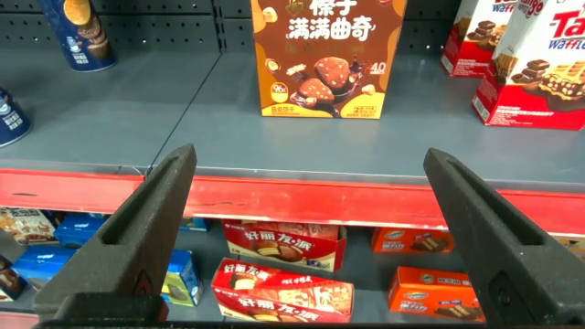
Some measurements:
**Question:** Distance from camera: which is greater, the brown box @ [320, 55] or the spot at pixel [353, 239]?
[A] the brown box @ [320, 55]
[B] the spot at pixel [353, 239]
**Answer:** [B]

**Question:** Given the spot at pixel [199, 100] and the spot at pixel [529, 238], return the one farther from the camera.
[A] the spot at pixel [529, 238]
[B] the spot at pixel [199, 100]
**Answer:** [B]

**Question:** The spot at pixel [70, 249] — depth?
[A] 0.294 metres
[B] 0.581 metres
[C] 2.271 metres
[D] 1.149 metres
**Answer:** [B]

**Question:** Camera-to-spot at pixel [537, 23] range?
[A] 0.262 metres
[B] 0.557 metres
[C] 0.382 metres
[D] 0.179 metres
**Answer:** [A]

